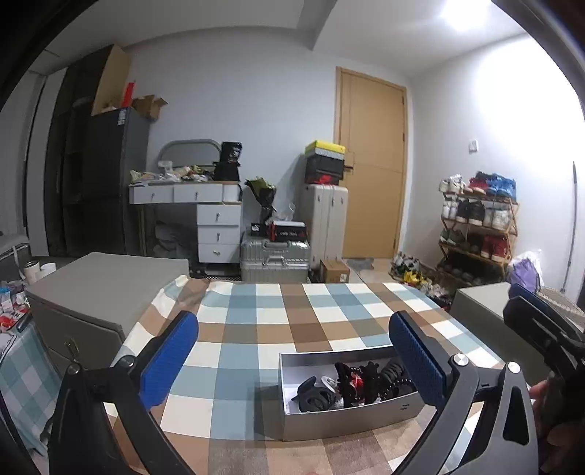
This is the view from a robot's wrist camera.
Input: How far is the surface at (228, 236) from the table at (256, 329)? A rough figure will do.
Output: Around 1.4 m.
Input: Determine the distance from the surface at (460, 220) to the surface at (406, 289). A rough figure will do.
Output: Around 1.1 m.
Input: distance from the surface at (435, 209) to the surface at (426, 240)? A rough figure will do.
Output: Around 0.3 m.
